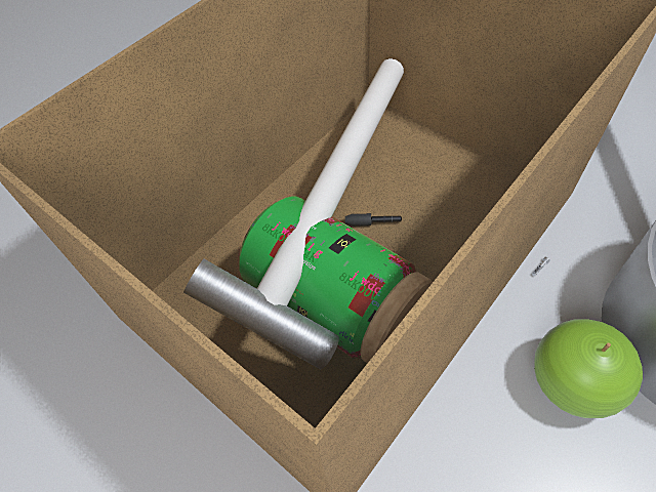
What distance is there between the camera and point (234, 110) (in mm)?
451

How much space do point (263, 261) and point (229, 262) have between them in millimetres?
113

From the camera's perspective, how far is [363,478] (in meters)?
0.37

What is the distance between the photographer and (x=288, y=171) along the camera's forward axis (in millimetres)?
566

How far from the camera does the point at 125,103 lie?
0.36 m

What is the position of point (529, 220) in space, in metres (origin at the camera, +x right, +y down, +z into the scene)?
(0.140, -0.017, 0.362)

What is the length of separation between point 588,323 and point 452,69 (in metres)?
0.28

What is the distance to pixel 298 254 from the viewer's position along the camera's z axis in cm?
38.4

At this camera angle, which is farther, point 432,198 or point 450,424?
point 432,198

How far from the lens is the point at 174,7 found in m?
0.76

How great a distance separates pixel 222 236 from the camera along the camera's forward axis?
522mm

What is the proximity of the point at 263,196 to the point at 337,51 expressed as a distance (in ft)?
0.54

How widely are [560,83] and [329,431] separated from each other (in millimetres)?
384

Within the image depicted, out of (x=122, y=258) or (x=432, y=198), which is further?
(x=432, y=198)

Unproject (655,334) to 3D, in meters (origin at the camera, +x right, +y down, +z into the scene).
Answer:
(0.235, 0.064, 0.373)

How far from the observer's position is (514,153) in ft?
1.77

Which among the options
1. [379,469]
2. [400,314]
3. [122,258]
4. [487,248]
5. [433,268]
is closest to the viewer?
[487,248]

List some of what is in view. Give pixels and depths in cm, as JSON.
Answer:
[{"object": "hammer", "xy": [289, 256], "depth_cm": 38.1}, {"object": "plug", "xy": [369, 219], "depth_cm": 51.0}, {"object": "jar", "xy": [337, 277], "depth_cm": 37.4}]
